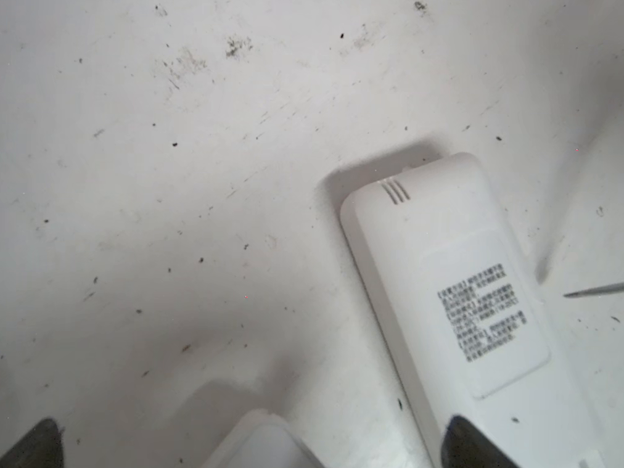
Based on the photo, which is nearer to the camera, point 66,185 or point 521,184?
point 66,185

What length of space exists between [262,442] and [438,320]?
61 millimetres

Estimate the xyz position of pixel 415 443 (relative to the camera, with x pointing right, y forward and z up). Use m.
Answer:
(0.031, 0.145, -0.062)

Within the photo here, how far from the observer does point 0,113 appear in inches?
4.61

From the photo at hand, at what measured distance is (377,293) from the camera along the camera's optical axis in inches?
5.38

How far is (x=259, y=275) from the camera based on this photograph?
5.36 inches

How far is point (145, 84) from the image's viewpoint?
13.4 centimetres

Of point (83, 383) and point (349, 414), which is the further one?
point (349, 414)

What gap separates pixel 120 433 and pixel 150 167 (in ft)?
0.245

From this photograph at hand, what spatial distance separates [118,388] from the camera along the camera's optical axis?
117 millimetres

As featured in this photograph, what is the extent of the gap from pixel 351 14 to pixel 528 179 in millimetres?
93

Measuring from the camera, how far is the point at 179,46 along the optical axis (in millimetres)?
140

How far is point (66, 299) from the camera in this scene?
116 mm

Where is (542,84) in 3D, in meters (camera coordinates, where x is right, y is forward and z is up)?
(0.097, 0.191, 0.061)

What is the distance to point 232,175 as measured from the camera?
13.8 cm

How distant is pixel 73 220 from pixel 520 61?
7.44 inches

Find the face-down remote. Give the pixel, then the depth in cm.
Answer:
(460,286), 14.0 cm

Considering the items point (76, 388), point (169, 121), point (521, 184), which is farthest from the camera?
point (521, 184)
